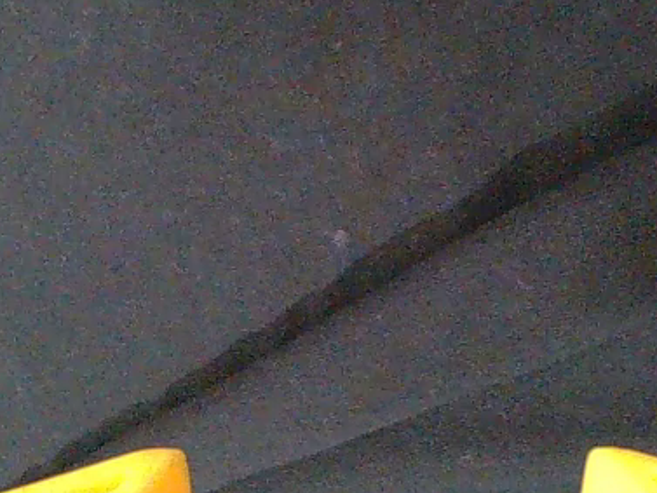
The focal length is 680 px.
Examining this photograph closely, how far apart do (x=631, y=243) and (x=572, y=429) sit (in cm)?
4.5

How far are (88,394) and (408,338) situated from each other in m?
0.11

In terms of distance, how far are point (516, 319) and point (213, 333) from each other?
7.8cm

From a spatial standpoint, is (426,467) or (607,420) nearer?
(607,420)

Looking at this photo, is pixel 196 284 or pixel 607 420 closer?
pixel 607 420

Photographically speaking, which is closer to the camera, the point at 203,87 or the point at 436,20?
the point at 436,20

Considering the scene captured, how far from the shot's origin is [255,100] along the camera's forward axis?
14.7cm

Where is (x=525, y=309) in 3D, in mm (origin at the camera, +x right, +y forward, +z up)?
(41, 139, -13)

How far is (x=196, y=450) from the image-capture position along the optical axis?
7.79 inches

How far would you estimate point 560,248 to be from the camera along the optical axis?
131mm

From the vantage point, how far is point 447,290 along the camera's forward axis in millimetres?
145

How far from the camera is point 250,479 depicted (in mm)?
193

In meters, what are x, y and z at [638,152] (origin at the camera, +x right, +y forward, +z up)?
(0.056, 0.118, 0.017)

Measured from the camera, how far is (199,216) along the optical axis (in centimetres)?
16.5

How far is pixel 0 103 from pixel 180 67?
0.189 ft

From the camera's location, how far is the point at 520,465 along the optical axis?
6.06 inches

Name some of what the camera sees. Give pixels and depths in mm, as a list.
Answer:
- black t-shirt [257, 74]: 144 mm

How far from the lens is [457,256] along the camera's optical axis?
14.1 cm
